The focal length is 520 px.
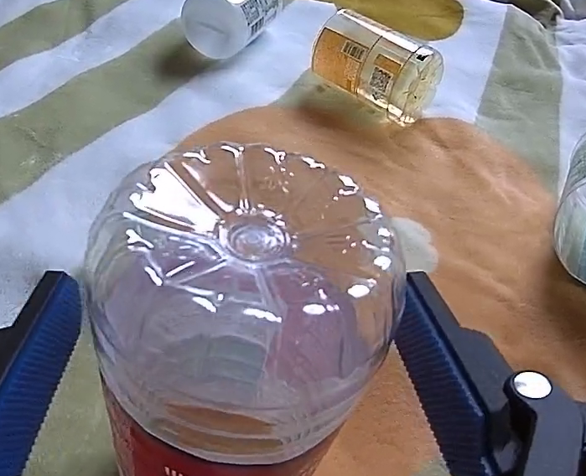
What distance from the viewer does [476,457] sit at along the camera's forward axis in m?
0.075

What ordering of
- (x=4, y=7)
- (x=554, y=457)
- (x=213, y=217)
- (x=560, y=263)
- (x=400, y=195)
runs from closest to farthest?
(x=554, y=457), (x=213, y=217), (x=560, y=263), (x=400, y=195), (x=4, y=7)

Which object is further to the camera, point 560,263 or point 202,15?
point 202,15

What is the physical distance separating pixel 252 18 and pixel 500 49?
0.250 metres

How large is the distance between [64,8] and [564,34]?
550 millimetres

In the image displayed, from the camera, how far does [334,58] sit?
34.1 centimetres

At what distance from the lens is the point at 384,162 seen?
31.7 centimetres

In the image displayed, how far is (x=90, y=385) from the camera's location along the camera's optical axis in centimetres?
18.5

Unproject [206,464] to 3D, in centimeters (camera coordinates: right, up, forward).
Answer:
(-1.5, -4.5, 9.3)

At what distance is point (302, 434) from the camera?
0.303 feet

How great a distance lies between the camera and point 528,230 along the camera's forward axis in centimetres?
27.3

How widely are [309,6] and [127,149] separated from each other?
0.926ft

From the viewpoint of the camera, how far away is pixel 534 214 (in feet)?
0.943

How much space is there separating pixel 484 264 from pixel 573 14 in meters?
0.480

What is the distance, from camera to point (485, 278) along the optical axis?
24.4 cm

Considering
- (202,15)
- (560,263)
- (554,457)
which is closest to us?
(554,457)

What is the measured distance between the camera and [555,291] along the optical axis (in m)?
0.237

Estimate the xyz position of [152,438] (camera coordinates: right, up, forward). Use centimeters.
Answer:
(-2.6, -4.0, 9.4)

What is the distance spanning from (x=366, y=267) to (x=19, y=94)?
0.330 m

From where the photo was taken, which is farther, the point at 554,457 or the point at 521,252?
the point at 521,252

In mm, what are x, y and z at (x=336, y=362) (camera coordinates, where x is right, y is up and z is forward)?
(8, -22, 87)

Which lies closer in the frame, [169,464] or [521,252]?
[169,464]
